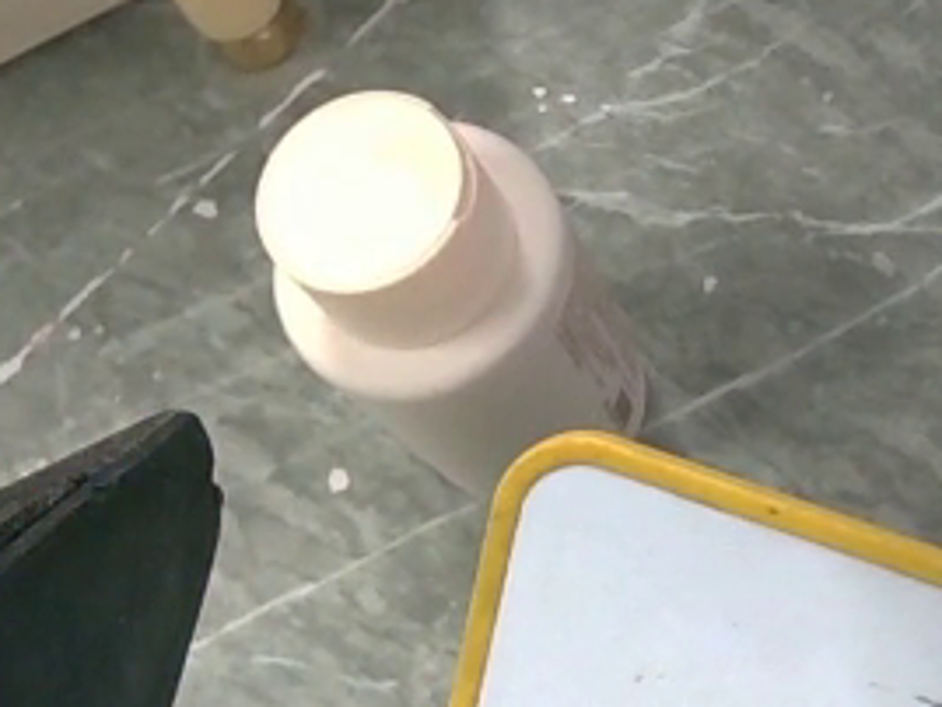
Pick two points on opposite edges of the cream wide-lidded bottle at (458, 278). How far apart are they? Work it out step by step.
Actual size ≈ 6.6 cm
Edge pixels: (305, 361), (565, 222)
Size in the image = √((565 − 305)² + (361 − 222)²) = 295 px
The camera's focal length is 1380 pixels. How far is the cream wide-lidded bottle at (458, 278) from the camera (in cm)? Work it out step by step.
Distance from the camera = focal length × actual size ÷ size in the image = 1380 × 6.6 ÷ 295 = 30.9 cm
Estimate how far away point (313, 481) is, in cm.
43.1
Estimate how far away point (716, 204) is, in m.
0.446
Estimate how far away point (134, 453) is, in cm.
13.0
